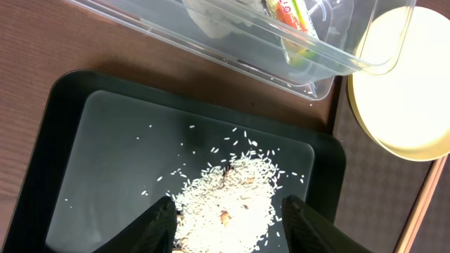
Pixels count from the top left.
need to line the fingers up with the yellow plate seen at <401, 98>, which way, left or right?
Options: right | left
right
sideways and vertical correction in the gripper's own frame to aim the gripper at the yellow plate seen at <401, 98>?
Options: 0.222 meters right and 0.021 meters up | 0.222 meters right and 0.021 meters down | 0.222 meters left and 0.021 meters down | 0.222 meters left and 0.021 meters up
0.222 meters right and 0.021 meters down
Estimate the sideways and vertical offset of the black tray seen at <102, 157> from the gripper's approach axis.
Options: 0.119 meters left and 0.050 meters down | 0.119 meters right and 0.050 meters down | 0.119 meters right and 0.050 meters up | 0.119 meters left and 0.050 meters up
0.119 meters left and 0.050 meters down
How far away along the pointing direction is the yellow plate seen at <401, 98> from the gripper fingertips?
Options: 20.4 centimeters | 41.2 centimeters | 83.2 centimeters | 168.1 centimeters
20.4 centimeters
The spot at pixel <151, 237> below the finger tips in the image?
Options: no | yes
yes
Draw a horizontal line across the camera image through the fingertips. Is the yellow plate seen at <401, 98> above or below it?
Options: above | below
above
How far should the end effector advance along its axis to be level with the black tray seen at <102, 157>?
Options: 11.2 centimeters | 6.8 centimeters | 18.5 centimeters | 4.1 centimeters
11.2 centimeters
